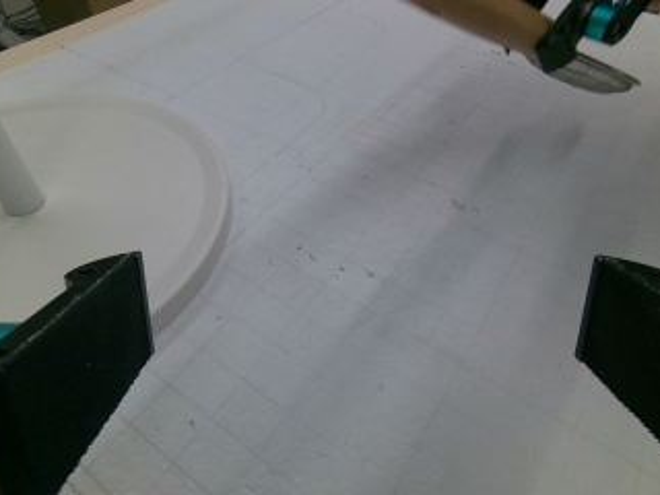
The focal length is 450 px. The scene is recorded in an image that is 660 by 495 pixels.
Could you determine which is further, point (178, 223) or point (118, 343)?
point (178, 223)

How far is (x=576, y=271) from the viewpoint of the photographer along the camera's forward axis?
0.757 feet

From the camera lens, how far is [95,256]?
209 millimetres

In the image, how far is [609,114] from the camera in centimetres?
33.0

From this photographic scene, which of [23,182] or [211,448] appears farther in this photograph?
[23,182]

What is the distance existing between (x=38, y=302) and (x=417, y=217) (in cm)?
19.0

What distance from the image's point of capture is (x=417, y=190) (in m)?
0.265

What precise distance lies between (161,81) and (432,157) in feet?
0.680

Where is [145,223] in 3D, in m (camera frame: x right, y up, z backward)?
(-0.093, 0.012, -0.224)

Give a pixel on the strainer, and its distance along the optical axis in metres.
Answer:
[595,75], 0.267 metres

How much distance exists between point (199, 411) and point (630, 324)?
0.489 feet

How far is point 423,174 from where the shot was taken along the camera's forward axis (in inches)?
10.82

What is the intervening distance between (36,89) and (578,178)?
1.232 ft

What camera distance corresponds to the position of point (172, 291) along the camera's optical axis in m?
0.197

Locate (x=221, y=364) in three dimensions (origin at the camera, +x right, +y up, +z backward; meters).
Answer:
(-0.046, -0.049, -0.188)

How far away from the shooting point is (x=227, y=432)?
17.0cm

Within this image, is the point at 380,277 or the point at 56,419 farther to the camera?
the point at 380,277

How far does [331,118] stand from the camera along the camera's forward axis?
1.016 ft
